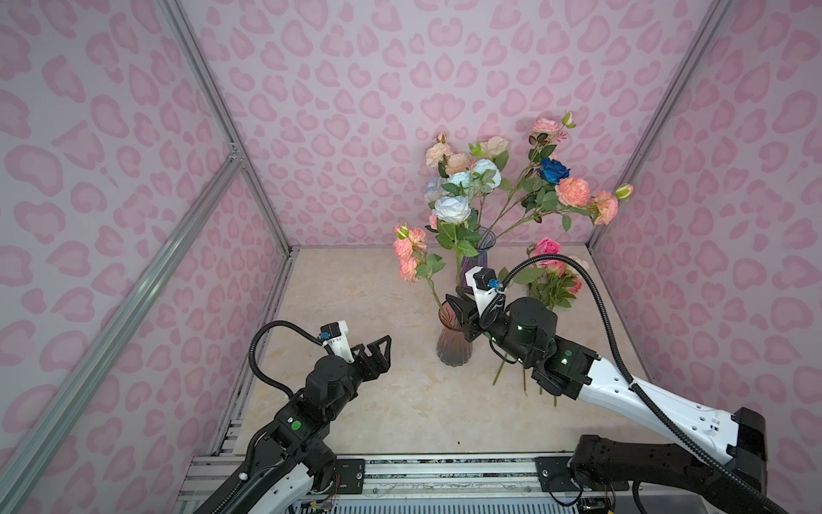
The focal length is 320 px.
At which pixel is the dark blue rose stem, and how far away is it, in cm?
(555, 172), 74.8 cm
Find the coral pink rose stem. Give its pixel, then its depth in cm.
(574, 199), 69.2 cm
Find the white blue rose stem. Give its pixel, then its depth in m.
(433, 190), 0.825 m
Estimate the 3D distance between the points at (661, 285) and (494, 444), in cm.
66.2
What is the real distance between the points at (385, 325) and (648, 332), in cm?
81.4
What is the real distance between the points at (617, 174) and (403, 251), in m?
0.818
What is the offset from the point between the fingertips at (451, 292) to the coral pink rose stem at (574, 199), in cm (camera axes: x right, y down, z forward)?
26.6, -20.0, 1.4
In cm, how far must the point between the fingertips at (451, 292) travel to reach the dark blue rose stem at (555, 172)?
37.7
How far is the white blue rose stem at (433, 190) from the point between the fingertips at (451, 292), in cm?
29.6
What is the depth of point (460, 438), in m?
0.806
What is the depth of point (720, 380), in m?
0.752
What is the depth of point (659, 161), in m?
0.922
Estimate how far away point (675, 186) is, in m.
0.873
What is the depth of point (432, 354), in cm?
95.5
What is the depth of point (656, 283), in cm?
94.5
